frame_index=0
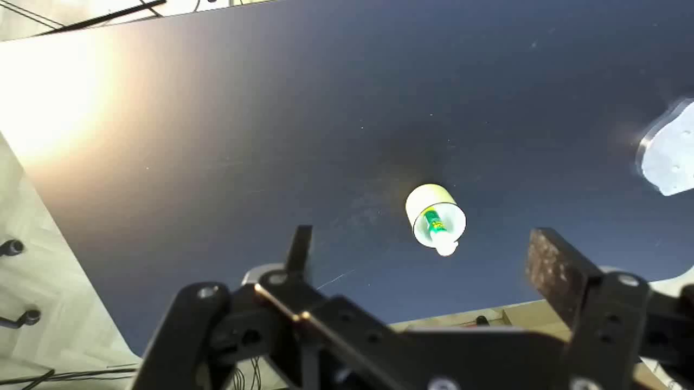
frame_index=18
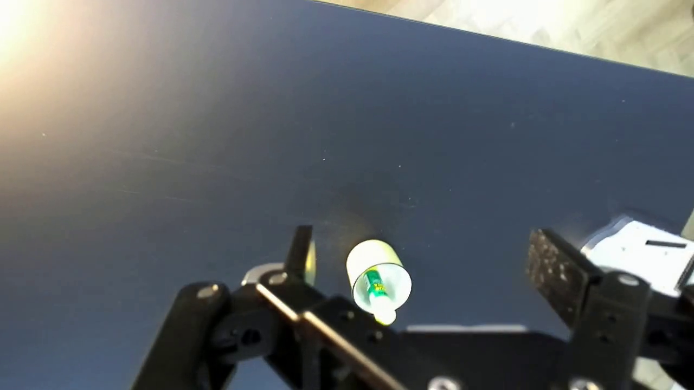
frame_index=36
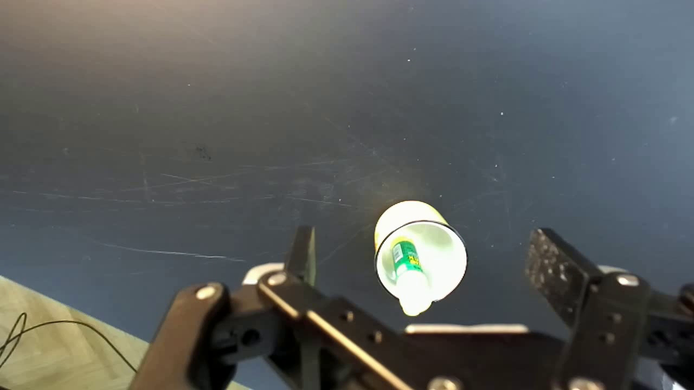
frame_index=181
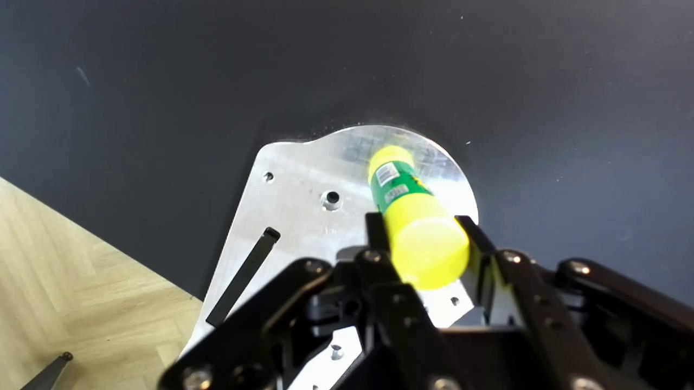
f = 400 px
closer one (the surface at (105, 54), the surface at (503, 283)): the surface at (503, 283)
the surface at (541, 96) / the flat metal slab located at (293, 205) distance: 185 mm
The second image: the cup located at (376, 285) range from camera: 627 mm
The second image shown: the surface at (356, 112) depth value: 586 mm
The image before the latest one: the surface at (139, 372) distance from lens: 81 mm
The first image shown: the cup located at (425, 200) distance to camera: 698 mm
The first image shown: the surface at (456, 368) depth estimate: 79 mm
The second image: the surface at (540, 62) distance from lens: 602 mm
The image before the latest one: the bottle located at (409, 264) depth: 411 mm
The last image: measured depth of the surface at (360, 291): 116 mm
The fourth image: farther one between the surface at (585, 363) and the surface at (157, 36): the surface at (157, 36)
